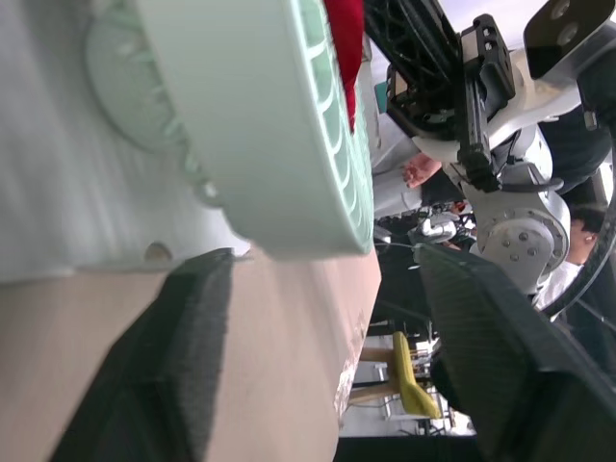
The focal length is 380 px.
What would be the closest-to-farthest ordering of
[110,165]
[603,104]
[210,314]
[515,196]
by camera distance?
[210,314] → [110,165] → [603,104] → [515,196]

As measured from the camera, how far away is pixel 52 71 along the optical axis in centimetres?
9.3

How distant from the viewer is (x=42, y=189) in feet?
0.28

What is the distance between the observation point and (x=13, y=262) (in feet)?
0.25

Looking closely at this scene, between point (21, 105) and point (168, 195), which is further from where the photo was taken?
point (168, 195)

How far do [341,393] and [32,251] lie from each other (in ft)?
0.89

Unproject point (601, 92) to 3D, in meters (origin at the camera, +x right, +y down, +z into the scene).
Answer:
(0.127, -0.060, 0.160)

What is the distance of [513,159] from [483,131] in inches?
2.41

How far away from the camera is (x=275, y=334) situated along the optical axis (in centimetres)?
20.5

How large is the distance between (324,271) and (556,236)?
0.17 metres

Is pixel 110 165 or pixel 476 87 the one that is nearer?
pixel 110 165

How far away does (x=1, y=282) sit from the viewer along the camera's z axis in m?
0.07

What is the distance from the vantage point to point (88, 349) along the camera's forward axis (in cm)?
8.8

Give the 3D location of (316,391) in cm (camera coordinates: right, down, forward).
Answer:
(0.6, 10.7, 25.1)

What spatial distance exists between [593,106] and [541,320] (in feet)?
0.49

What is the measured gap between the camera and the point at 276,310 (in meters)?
0.21

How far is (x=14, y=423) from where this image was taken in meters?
0.07

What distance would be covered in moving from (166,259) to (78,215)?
33 mm

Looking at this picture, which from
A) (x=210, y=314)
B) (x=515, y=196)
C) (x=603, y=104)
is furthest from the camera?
(x=515, y=196)

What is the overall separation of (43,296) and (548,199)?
0.880ft

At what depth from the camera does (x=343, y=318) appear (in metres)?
0.34

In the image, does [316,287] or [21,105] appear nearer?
[21,105]

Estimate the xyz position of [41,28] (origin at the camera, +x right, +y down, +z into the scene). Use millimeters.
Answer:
(-66, -50, 92)
